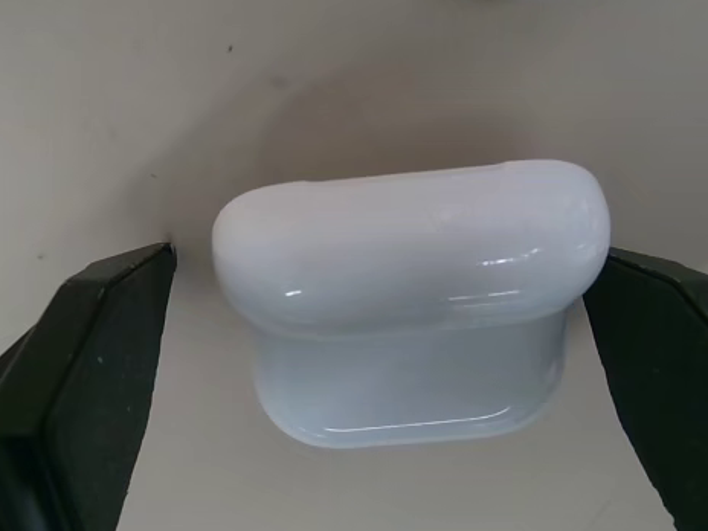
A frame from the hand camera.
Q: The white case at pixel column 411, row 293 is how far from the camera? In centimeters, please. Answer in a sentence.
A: The white case at pixel column 411, row 293 has a depth from the camera of 7.5 cm.
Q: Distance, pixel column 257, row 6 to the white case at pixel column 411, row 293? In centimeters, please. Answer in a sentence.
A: The Euclidean distance from pixel column 257, row 6 to the white case at pixel column 411, row 293 measures 4.4 cm.
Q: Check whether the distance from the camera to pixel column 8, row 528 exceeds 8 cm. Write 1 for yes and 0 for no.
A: 0
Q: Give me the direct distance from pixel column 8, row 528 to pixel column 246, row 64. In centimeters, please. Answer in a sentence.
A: The distance separating pixel column 8, row 528 and pixel column 246, row 64 is roughly 6.3 cm.
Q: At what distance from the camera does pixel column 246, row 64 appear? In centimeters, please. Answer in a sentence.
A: From the look of it, pixel column 246, row 64 is 8.2 cm from the camera.
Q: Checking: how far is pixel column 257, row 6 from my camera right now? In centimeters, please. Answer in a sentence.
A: Measured from the camera, pixel column 257, row 6 is 7.9 cm away.
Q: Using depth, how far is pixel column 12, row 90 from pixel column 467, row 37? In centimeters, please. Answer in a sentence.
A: The direct distance between pixel column 12, row 90 and pixel column 467, row 37 works out to 6.5 cm.
